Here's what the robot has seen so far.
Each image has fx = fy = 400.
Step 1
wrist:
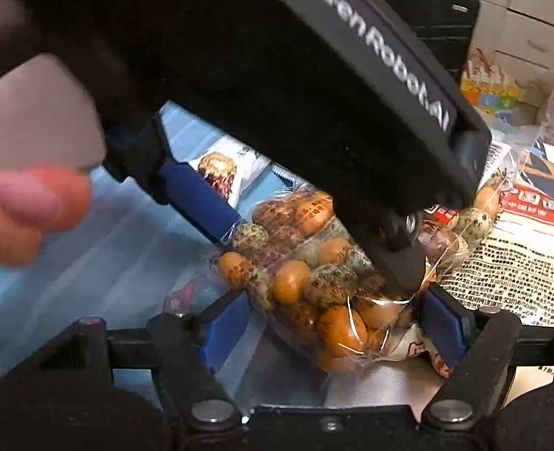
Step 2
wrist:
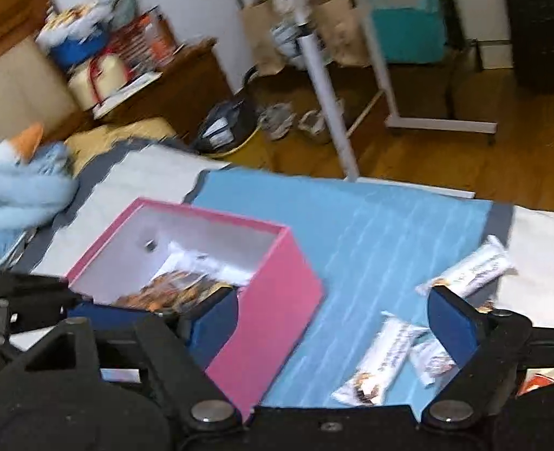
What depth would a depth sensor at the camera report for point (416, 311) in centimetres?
Around 38.7 cm.
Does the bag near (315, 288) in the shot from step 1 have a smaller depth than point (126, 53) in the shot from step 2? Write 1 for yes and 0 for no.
1
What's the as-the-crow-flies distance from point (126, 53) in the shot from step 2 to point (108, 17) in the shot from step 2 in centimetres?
Around 14.5 cm.
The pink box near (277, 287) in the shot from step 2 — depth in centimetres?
Around 37.4 cm.
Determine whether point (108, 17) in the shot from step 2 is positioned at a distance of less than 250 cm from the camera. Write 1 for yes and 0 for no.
1
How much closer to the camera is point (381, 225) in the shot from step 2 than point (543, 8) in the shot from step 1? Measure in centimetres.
68.7 cm.
